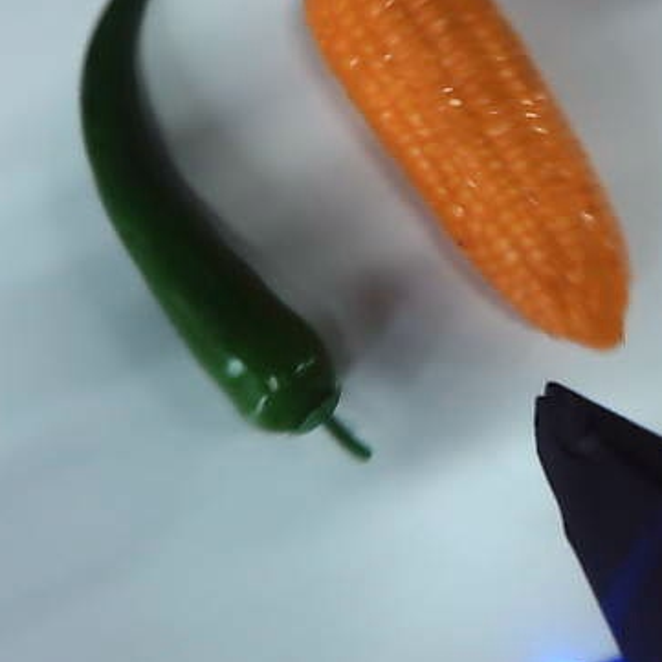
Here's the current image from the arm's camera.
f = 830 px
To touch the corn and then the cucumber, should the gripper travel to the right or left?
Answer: Left.
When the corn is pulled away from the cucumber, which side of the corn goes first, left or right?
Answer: Right.
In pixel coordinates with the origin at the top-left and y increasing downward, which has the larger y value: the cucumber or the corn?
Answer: The cucumber.
